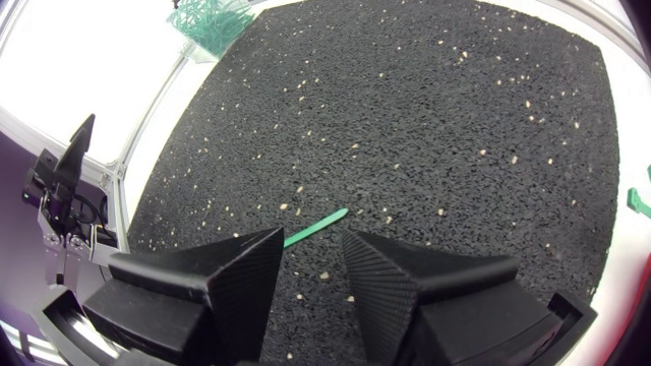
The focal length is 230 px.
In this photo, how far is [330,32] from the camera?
10.00 inches

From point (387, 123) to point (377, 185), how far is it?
0.050 metres

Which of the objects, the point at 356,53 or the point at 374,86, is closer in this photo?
the point at 374,86

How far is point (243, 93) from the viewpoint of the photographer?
29.2cm

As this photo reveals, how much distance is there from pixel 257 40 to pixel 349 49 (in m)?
0.211

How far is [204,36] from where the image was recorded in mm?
366

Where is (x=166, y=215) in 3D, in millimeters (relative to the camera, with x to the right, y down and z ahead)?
(-225, 65, 291)

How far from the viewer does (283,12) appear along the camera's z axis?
0.355 meters

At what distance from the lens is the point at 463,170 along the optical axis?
128 mm

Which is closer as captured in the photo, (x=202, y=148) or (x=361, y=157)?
(x=361, y=157)

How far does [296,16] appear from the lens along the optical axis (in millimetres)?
318

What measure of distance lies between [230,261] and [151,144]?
0.607m

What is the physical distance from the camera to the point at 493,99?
13.0cm

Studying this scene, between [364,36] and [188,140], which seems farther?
[188,140]

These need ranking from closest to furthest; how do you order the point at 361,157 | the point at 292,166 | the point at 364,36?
the point at 361,157 → the point at 292,166 → the point at 364,36

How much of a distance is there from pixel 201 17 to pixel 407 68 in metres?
0.404

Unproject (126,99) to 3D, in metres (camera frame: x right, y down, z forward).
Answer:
(-0.627, -0.240, 0.547)

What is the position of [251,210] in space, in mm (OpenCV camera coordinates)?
(-59, 36, 204)

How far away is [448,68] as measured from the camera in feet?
0.518

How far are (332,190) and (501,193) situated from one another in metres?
0.121

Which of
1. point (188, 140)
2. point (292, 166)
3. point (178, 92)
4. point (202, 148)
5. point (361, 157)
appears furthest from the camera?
point (178, 92)

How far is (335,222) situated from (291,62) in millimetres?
205

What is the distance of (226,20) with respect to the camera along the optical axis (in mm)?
380
